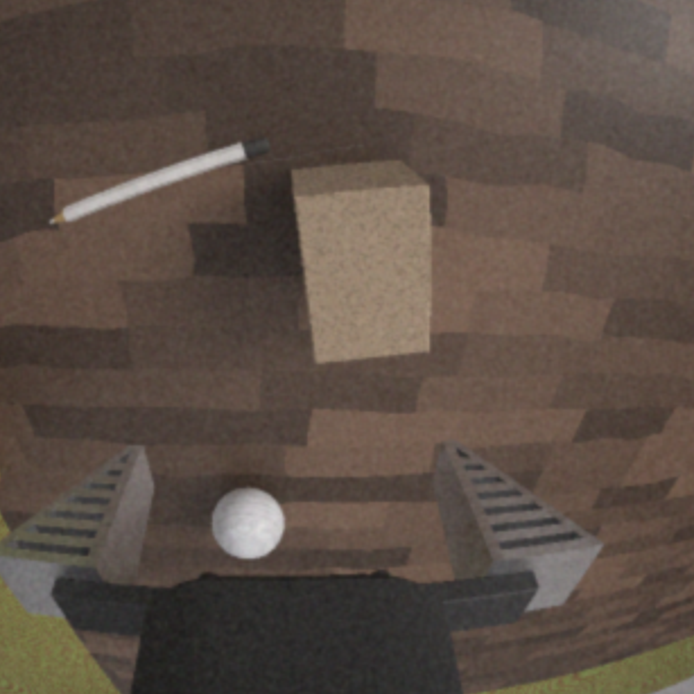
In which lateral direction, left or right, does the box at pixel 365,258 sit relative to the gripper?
Right
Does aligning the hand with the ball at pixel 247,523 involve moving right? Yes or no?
No
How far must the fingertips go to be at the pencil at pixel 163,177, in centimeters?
14.4 centimeters
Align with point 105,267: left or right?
Left
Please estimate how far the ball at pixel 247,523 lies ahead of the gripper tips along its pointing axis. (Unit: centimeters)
8.8 centimeters
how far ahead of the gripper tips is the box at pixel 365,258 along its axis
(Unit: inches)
2.8 inches
